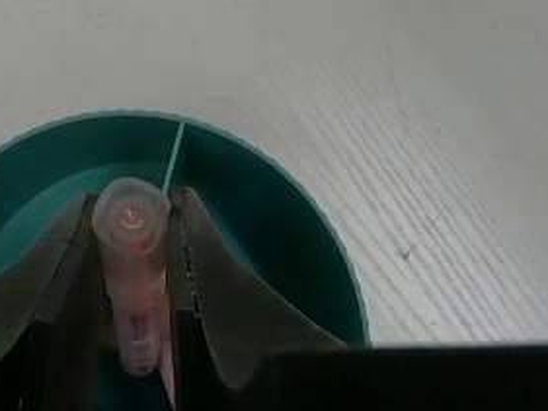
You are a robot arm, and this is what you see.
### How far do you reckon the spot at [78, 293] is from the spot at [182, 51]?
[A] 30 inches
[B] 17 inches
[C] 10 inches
[C]

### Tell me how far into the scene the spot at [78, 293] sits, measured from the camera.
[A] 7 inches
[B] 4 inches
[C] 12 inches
[B]

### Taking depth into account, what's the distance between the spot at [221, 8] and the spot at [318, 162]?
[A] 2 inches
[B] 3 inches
[B]

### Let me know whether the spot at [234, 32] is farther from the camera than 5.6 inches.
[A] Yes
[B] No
[A]

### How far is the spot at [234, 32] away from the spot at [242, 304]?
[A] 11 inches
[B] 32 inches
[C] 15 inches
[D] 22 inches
[A]

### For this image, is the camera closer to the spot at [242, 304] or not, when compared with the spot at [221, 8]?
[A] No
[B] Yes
[B]

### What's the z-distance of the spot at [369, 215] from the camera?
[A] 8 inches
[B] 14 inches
[B]

